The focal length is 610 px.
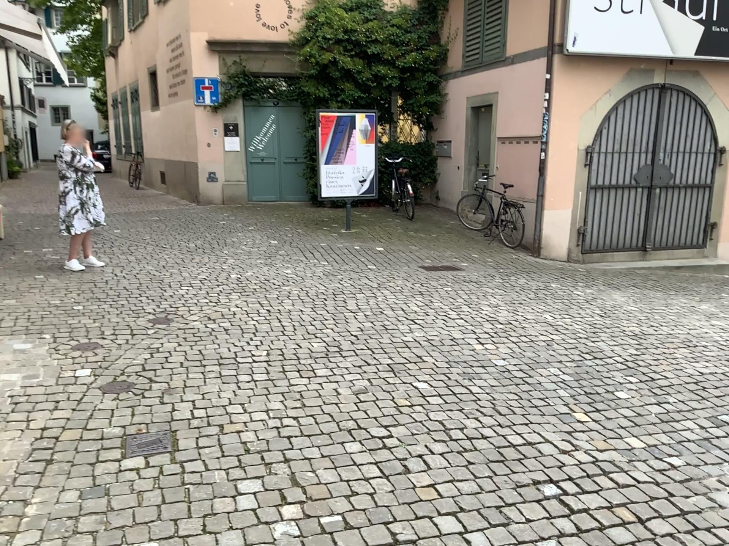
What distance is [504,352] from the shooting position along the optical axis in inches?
183

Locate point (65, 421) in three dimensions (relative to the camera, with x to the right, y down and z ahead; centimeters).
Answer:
(-153, 77, 315)

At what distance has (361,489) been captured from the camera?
2.64 m

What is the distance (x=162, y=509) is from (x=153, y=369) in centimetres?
163

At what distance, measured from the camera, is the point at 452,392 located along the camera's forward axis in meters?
3.79

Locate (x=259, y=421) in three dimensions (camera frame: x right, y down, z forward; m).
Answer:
(-0.53, 0.79, 3.24)

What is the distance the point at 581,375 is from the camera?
426cm

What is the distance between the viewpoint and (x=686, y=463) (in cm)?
308

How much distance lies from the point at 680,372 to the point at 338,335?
2558 mm

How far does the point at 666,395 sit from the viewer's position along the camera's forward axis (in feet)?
13.1

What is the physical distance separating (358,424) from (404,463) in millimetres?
462

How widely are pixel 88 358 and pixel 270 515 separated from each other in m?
2.24

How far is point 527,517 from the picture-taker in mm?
2496

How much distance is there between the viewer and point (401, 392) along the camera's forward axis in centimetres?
374

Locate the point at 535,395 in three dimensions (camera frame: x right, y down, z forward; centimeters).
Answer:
(112, 78, 384)

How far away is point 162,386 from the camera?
3.65 metres

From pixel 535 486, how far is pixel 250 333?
267 centimetres
